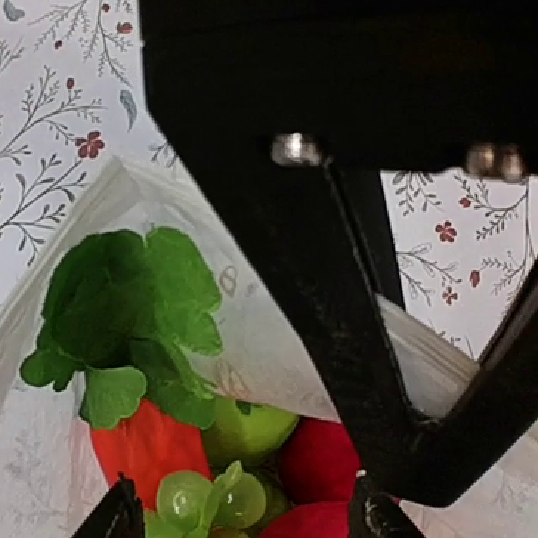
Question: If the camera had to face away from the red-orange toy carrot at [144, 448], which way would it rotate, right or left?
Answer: right

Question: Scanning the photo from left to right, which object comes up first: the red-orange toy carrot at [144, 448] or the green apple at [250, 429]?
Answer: the red-orange toy carrot

